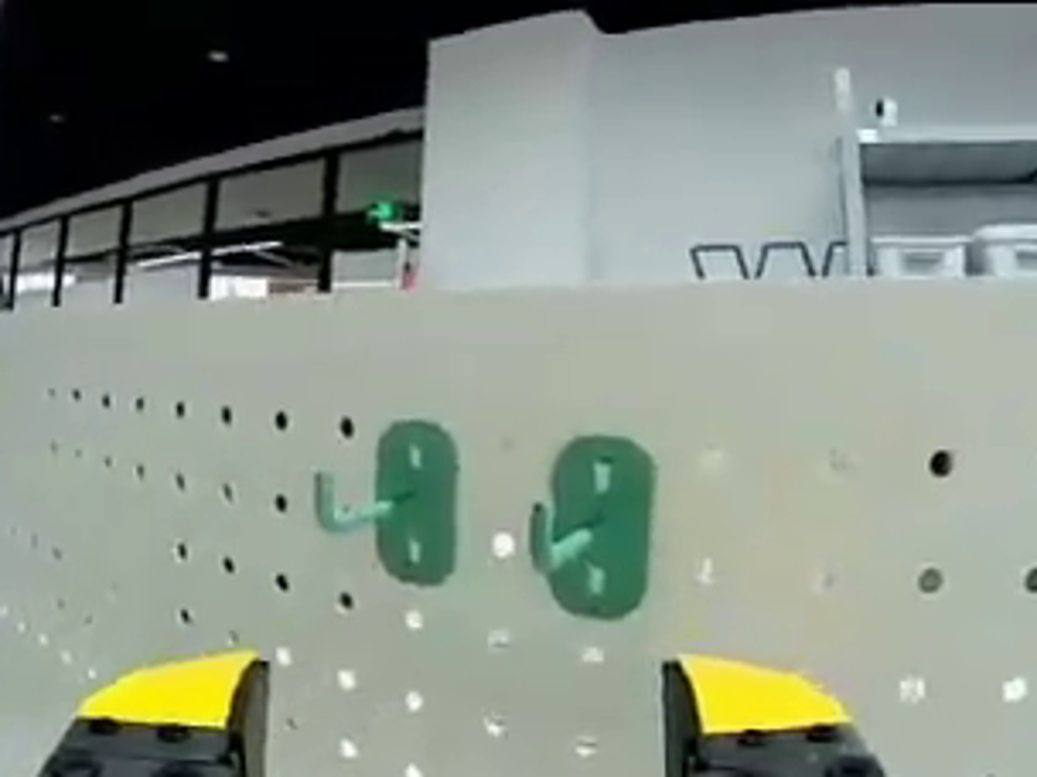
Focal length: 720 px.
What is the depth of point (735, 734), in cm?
8.1
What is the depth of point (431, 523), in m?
0.187
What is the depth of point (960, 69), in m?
2.090
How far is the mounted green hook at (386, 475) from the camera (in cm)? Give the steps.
Real size ≈ 4.0 cm
Opposite edges: (383, 566), (389, 426)
Size in pixels = √((389 - 383)² + (566 - 426)²) = 140 px
Distance = focal length · real size / size in pixels = 720 · 4.0 / 140 = 20.6 cm
